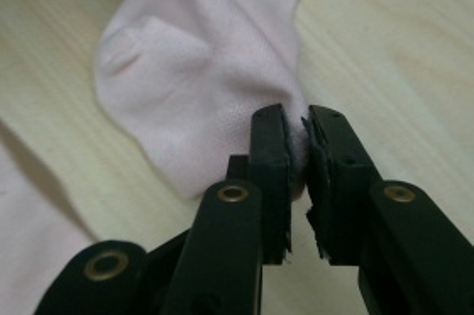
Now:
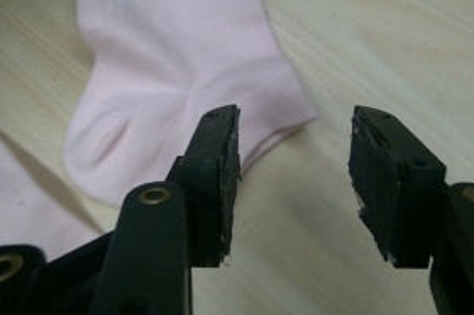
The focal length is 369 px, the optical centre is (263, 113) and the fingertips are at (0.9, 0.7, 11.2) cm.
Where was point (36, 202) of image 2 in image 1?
[19, 193]
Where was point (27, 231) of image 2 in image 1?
[6, 225]
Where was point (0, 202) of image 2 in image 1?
out of view
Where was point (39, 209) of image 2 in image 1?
[22, 201]
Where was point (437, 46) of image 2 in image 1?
[467, 78]
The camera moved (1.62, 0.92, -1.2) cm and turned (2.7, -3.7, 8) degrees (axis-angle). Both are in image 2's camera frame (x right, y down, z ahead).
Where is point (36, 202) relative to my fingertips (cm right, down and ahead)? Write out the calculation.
Same point in image 1: (19, 193)
Lens distortion: small
Without the rotation = (19, 193) rotated by (-2.7, 3.7, -8) degrees = (63, 239)
Disparity in y = 239 - 202 = 37 px
Pixels from centre = 239 - 113 = 126 px
Depth = (focal length × move down - pixels from centre × move ahead) / disparity = (369 × 0.92 - 126 × (-1.2)) / 37 = (339.48 - (-151.2)) / 37 = 490.68 / 37 = 13.3 cm
Right of the camera = (x - centre x) × depth / focal length = (36 - 263) × 13.3 / 369 = -8.2 cm
Down from the camera = (y - centre y) × depth / focal length = (202 - 113) × 13.3 / 369 = 3.2 cm
From the fingertips = (right, down, depth) - fingertips = (-8.2, 3.2, 13.3) - (0.9, 0.7, 11.2) = (-9.1, 2.5, 2.1) cm
If I closed now, would that point be between the fingertips? no
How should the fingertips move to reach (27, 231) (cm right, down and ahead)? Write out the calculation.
Same point in image 1: (6, 225)
Lens distortion: small
Without the rotation = (6, 225) rotated by (-2.7, 3.7, -8) degrees = (54, 272)
Disparity in y = 272 - 231 = 41 px
Pixels from centre = 272 - 113 = 159 px
Depth = (focal length × move down - pixels from centre × move ahead) / disparity = (369 × 0.92 - 159 × (-1.2)) / 41 = (339.48 - (-190.8)) / 41 = 530.28 / 41 = 12.9 cm
Right of the camera = (x - centre x) × depth / focal length = (27 - 263) × 12.9 / 369 = -8.3 cm
Down from the camera = (y - centre y) × depth / focal length = (231 - 113) × 12.9 / 369 = 4.1 cm
From the fingertips = (right, down, depth) - fingertips = (-8.3, 4.1, 12.9) - (0.9, 0.7, 11.2) = (-9.2, 3.4, 1.7) cm
If I closed now, would that point be between the fingertips? no
